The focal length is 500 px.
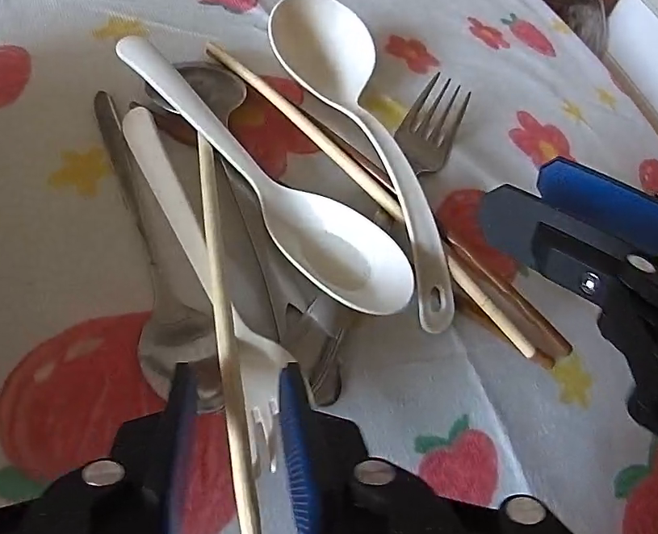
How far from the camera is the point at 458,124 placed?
252 mm

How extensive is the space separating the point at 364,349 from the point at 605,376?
0.419ft

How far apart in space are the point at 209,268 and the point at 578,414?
16.6cm

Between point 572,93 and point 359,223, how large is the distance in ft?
0.834

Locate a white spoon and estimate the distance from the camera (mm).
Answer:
(321, 248), 179 mm

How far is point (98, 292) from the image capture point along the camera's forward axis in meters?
0.150

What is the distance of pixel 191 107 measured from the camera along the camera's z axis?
6.95 inches

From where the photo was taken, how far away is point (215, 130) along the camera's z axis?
0.583ft

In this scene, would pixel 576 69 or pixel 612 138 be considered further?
pixel 576 69

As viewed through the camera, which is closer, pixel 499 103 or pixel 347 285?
pixel 347 285

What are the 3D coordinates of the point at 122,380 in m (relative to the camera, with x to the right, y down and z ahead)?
(-0.062, 0.035, 0.140)

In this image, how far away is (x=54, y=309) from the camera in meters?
0.142

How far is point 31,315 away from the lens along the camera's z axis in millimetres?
138

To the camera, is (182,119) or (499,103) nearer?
(182,119)

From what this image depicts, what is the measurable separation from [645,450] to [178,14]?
0.326m

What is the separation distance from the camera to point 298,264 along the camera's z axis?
6.64 inches

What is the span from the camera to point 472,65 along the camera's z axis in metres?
0.290

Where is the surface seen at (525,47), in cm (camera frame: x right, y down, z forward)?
(15.7, -16.3, 33.4)

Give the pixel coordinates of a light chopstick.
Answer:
[228, 344]

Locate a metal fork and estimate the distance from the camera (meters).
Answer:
(434, 127), 0.242 meters

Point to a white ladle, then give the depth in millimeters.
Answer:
(325, 46), 229 millimeters
